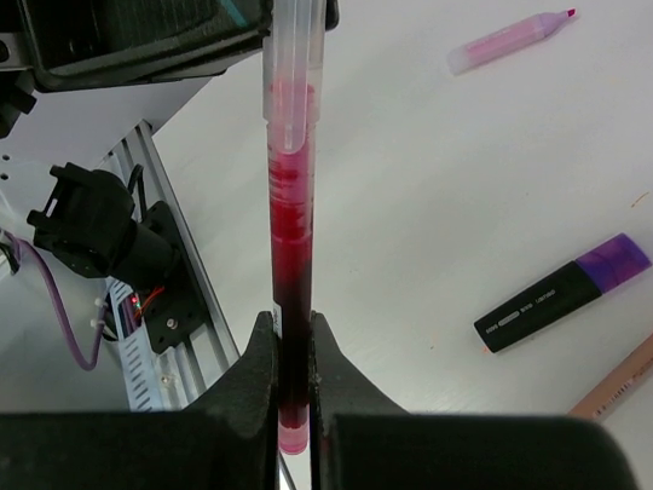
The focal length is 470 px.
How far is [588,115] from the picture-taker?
35.5 centimetres

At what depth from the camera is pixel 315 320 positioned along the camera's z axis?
0.453 ft

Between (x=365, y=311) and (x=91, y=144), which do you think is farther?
(x=91, y=144)

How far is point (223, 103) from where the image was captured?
0.619m

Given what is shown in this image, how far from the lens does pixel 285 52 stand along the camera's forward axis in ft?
0.272

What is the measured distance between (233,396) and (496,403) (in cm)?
25.4

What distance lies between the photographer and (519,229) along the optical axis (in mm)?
340

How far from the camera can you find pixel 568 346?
0.289 m

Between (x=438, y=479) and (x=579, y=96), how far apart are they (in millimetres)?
401

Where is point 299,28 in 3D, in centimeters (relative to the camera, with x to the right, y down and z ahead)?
(-0.5, -3.7, 8.2)

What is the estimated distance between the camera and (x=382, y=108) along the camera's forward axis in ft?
1.525

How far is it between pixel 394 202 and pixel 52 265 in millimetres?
519

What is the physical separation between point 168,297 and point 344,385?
424mm

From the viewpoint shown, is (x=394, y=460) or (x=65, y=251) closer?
(x=394, y=460)

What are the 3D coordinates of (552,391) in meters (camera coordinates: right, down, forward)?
(0.134, 0.087, 0.283)

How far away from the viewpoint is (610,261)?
28.8 cm

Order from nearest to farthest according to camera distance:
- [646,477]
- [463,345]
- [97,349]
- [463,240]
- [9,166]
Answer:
[646,477] < [463,345] < [463,240] < [9,166] < [97,349]

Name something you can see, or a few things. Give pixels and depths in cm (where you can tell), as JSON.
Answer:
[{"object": "orange pen", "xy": [637, 368], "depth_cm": 26.0}, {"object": "clear pen cap", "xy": [295, 53]}, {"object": "pink pen", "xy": [510, 39], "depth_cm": 41.4}, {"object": "red pen", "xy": [290, 247], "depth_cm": 10.2}]
